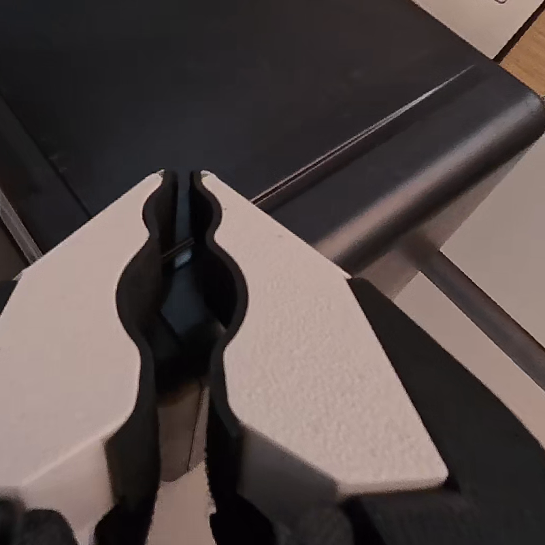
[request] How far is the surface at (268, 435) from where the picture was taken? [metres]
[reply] 0.072 m
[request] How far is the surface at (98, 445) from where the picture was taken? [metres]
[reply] 0.068 m
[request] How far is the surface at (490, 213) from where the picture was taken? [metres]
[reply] 0.439 m
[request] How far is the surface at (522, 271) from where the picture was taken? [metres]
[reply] 0.423 m
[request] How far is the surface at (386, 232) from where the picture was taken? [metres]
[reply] 0.166 m
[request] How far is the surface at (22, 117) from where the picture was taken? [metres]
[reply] 0.155 m
